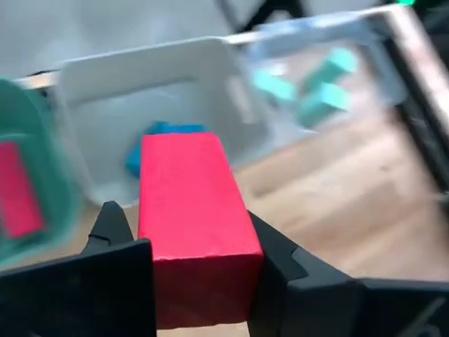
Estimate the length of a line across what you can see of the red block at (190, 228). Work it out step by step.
Physical size ≈ 2.8 cm
Edge pixels: (138, 233), (252, 224)
Size in pixels = √((252 - 138)² + (233 - 224)²) = 114 px
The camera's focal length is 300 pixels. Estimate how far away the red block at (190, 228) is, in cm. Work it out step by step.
Distance from the camera = focal length · physical size / size in pixels = 300 · 2.8 / 114 = 7.4 cm
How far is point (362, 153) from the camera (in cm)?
46.0
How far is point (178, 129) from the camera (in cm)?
34.6
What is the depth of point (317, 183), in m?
0.419
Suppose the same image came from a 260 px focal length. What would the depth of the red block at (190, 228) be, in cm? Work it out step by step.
Distance from the camera = focal length · physical size / size in pixels = 260 · 2.8 / 114 = 6.4 cm
